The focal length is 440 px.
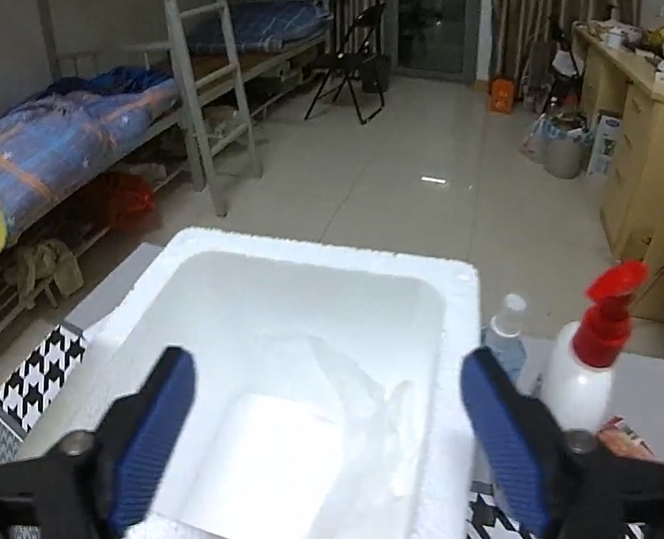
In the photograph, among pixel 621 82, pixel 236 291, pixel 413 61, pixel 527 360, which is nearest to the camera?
pixel 236 291

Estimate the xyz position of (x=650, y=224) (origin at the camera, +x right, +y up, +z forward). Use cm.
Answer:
(125.5, 15.3, 139.5)

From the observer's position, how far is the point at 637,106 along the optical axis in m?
1.347

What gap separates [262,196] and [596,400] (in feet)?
6.439

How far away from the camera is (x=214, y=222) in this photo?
187.1 cm

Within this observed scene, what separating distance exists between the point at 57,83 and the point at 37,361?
218.3 centimetres

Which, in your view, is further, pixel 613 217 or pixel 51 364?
pixel 613 217

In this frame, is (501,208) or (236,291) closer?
(236,291)

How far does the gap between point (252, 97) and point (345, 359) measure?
9.348 ft

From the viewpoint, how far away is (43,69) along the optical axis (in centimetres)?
187.5

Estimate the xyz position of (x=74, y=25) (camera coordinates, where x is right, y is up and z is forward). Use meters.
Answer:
(-1.518, 1.400, 1.957)

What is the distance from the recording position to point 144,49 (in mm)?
1693

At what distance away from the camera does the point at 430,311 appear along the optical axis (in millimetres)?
217

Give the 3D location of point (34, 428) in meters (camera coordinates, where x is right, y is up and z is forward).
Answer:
(-0.125, -0.070, 0.147)

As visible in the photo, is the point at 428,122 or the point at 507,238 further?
the point at 428,122

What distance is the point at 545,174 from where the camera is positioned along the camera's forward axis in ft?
7.146

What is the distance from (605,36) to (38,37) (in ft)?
10.282

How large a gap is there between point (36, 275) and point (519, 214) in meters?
2.038

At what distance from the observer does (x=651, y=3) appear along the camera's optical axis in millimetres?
2037

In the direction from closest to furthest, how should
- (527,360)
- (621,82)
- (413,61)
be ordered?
(527,360), (621,82), (413,61)

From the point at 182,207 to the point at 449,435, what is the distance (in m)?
2.007

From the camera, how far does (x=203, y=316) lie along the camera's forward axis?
0.807 ft

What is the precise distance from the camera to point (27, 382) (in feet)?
1.138
